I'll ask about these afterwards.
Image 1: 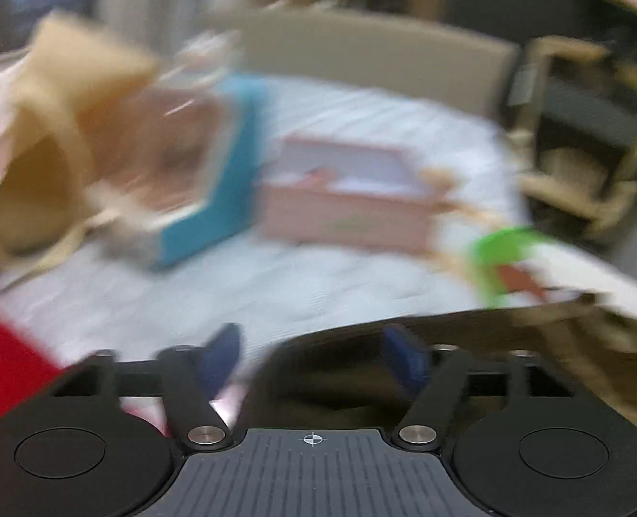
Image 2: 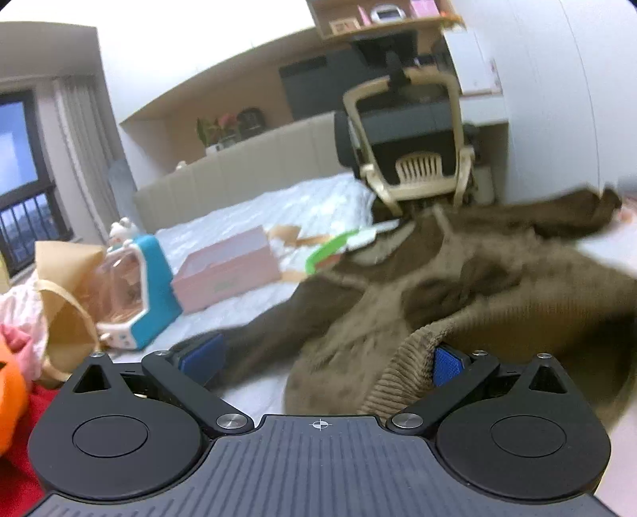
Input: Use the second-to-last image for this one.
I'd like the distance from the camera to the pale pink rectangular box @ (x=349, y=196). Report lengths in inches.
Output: The range from the camera to the pale pink rectangular box @ (x=349, y=196) is 13.7 in.
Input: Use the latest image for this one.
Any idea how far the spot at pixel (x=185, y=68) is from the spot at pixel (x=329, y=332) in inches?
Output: A string stretched from the spot at pixel (x=185, y=68) to the spot at pixel (x=329, y=332) would measure 72.5 in.
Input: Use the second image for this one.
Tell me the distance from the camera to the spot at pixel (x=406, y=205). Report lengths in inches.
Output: The spot at pixel (x=406, y=205) lies at roughly 47.8 in from the camera.
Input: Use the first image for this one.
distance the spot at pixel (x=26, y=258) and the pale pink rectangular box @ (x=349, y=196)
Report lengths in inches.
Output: The distance separating the spot at pixel (x=26, y=258) and the pale pink rectangular box @ (x=349, y=196) is roughly 13.5 in.
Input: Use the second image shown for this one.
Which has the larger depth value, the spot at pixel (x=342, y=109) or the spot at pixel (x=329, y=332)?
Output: Comparing the spot at pixel (x=342, y=109) with the spot at pixel (x=329, y=332), the object at greater depth is the spot at pixel (x=342, y=109).
